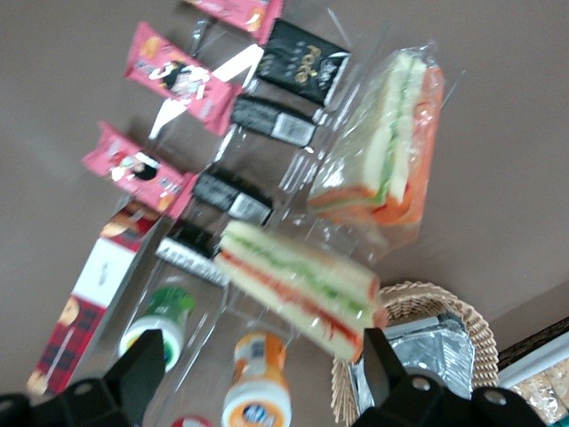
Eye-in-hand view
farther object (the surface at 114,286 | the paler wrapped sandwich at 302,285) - the surface at 114,286
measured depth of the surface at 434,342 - 0.45 metres
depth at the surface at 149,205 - 0.41 metres
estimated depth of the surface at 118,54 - 0.40 metres
